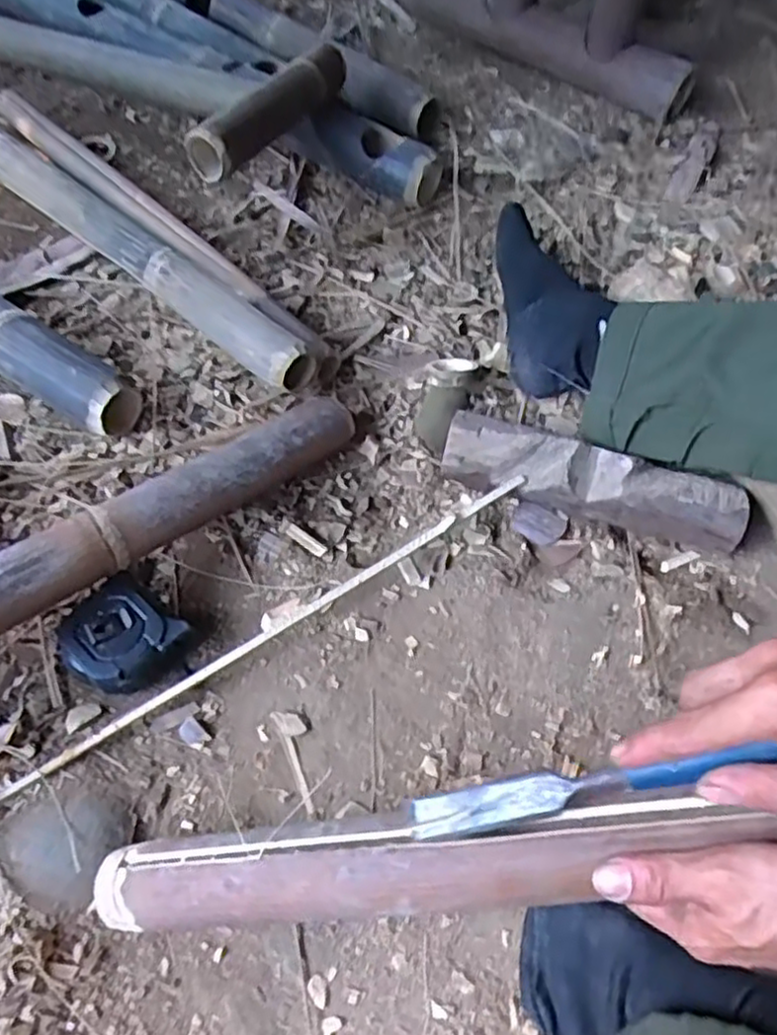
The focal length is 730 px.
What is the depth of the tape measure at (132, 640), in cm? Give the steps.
Edge pixels: (158, 602), (80, 681)
True size ≈ 8.8 cm
Size in the image = √((158 − 80)² + (681 − 602)²) = 111 px
Distance = focal length × true size ÷ size in the image = 730 × 8.8 ÷ 111 = 57.9 cm
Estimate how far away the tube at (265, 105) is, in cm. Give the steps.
Edge pixels: (191, 166), (342, 57)
True size ≈ 21.1 cm
Size in the image = √((342 − 191)² + (166 − 57)²) = 186 px
Distance = focal length × true size ÷ size in the image = 730 × 21.1 ÷ 186 = 82.8 cm
